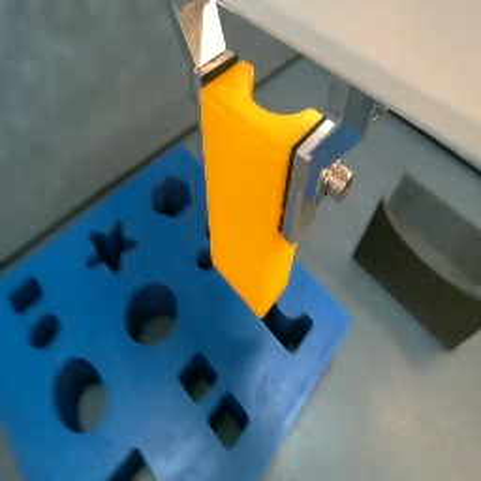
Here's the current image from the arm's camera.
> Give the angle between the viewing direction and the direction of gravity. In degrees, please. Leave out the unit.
37
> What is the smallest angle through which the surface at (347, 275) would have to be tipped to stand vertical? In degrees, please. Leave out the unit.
90
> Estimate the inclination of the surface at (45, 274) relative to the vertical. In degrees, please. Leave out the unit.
89
